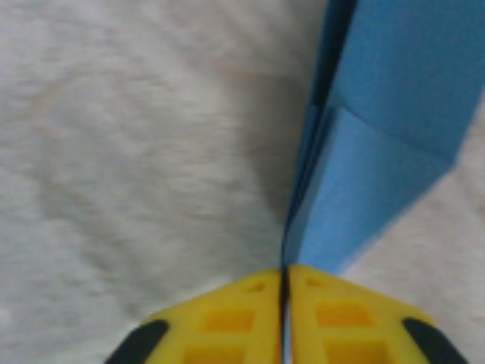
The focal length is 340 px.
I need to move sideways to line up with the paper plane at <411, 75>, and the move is 2.1 in right.
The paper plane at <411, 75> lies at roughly 5.5 in from the camera.
